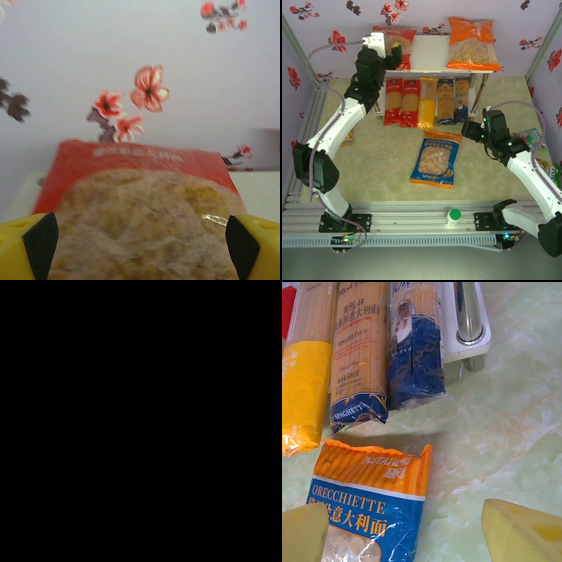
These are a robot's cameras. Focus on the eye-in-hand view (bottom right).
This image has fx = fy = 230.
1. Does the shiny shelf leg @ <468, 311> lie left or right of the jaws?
right
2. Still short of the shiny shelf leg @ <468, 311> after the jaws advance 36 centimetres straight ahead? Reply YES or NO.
NO.
